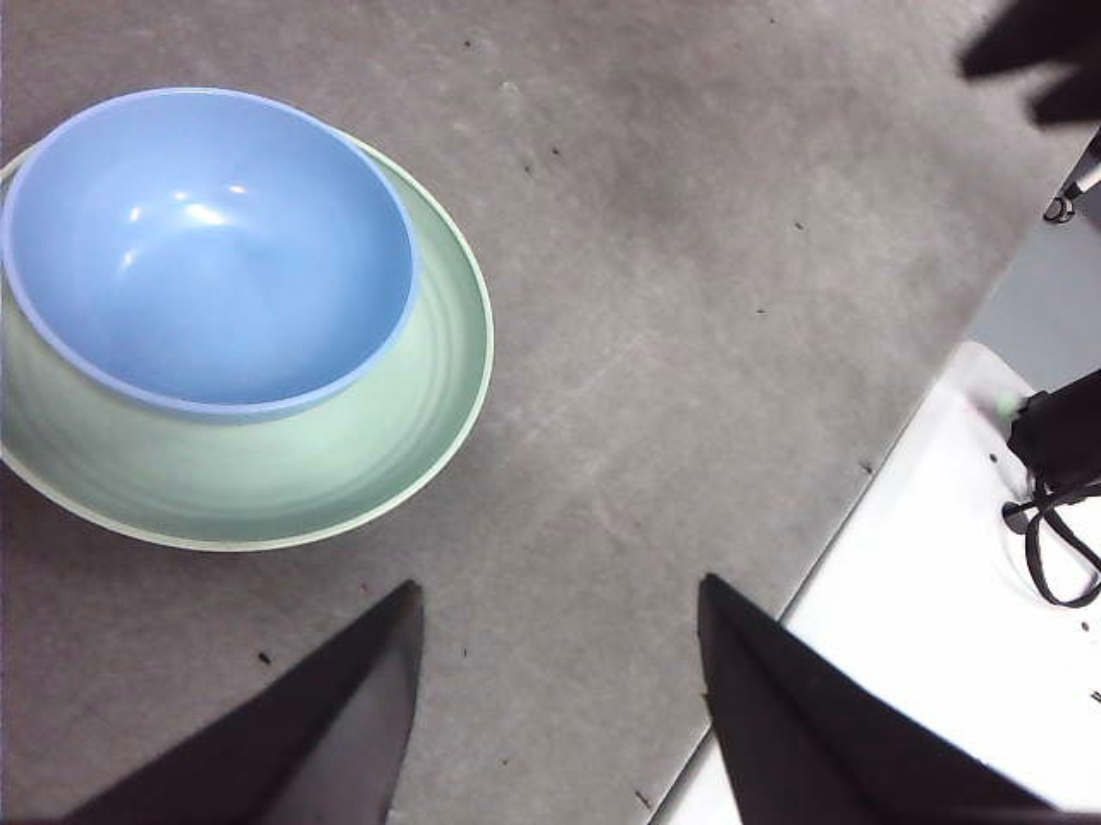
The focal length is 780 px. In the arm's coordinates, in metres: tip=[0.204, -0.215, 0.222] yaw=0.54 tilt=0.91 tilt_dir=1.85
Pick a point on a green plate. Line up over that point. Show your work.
Green plate: at (147, 473)
Where the gripper would land: (391, 746)
Offset right in the image ≈ -0.098 m
Offset up in the image ≈ 0.083 m
Image right, in the arm's axes = (cos(yaw), sin(yaw)) = (cos(0.54), sin(0.54)) = (0.858, 0.514)
Image up, in the arm's axes = (-sin(yaw), cos(yaw)) = (-0.514, 0.858)
Move = offset right × image right + offset up × image up = -0.098 × (0.858, 0.514) + 0.083 × (-0.514, 0.858) = (-0.127, 0.021) m
Target = tip + move = (0.204, -0.215) + (-0.127, 0.021) = (0.077, -0.194) m
Length of the move = √((-0.127)² + 0.021²) = 0.129 m
Lined up already (within 0.02 m)? 0.129 ≥ 0.02, so no
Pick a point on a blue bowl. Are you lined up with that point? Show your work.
Blue bowl: at (209, 250)
Where the gripper would land: (391, 746)
Offset right in the image ≈ -0.097 m
Offset up in the image ≈ 0.177 m
Image right, in the arm's axes = (cos(yaw), sin(yaw)) = (cos(0.54), sin(0.54)) = (0.858, 0.514)
Image up, in the arm's axes = (-sin(yaw), cos(yaw)) = (-0.514, 0.858)
Move = offset right × image right + offset up × image up = -0.097 × (0.858, 0.514) + 0.177 × (-0.514, 0.858) = (-0.174, 0.102) m
Target = tip + move = (0.204, -0.215) + (-0.174, 0.102) = (0.030, -0.113) m
Length of the move = √((-0.174)² + 0.102²) = 0.202 m
Lined up (within 0.02 m)? 0.202 ≥ 0.02, so no
